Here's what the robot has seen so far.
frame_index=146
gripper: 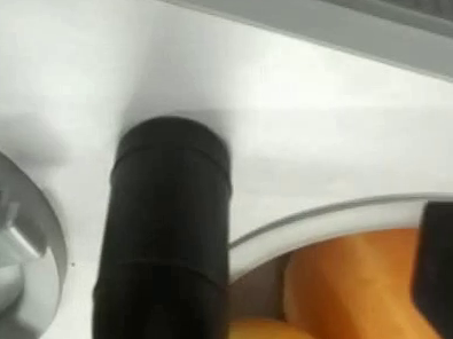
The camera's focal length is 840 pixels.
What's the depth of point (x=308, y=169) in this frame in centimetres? 24.0 centimeters
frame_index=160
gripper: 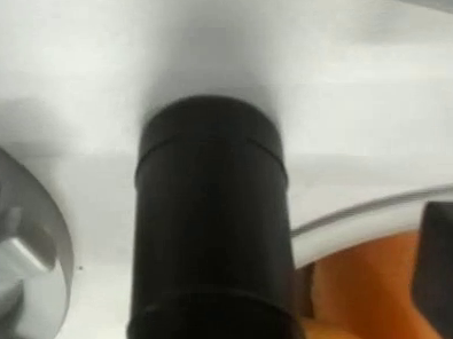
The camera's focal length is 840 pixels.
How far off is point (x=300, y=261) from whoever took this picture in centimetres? 22.1 centimeters
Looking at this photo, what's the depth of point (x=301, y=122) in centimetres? 19.2 centimeters
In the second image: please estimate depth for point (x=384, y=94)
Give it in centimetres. 18.7 centimeters
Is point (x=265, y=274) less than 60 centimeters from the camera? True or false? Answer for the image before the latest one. True
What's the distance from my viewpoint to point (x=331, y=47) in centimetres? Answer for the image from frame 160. 17.8 centimeters
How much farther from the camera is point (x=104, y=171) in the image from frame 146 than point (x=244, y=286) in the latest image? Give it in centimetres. 8.9 centimeters
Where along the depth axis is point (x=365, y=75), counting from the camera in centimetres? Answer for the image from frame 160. 18.3 centimeters
